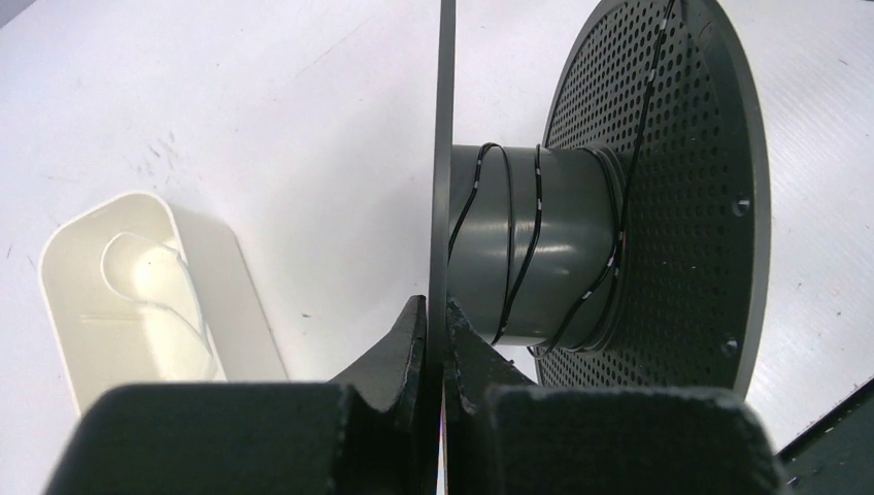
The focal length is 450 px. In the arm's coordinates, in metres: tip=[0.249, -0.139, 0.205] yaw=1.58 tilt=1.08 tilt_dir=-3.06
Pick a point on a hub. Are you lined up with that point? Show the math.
Hub: at (537, 249)
Where the gripper would land if it went straight down: (477, 326)
Error right in the image ≈ 0.033 m
Error up in the image ≈ 0.021 m
Image right, in the arm's axes = (cos(yaw), sin(yaw)) = (cos(1.58), sin(1.58)) = (-0.009, 1.000)
Image up, in the arm's axes = (-sin(yaw), cos(yaw)) = (-1.000, -0.009)
Move = error right · image right + error up · image up = 0.033 · (-0.009, 1.000) + 0.021 · (-1.000, -0.009) = (-0.021, 0.033) m
New position = tip + move = (0.249, -0.139) + (-0.021, 0.033) = (0.228, -0.106) m
Distance to move = √((-0.021)² + 0.033²) = 0.039 m
Lined up (within 0.02 m)? 0.039 ≥ 0.02, so no
